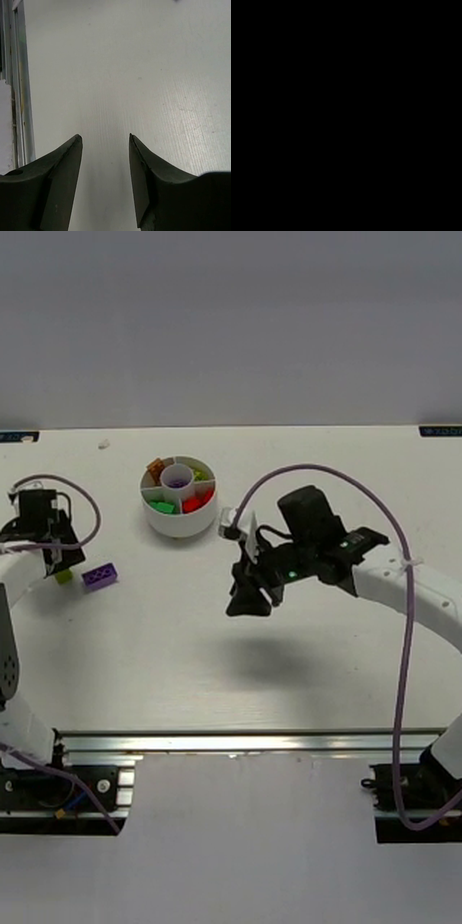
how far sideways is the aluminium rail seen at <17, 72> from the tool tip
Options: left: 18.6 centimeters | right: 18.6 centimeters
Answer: left: 18.6 centimeters
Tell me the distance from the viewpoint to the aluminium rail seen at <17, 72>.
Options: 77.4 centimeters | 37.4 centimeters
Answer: 37.4 centimeters
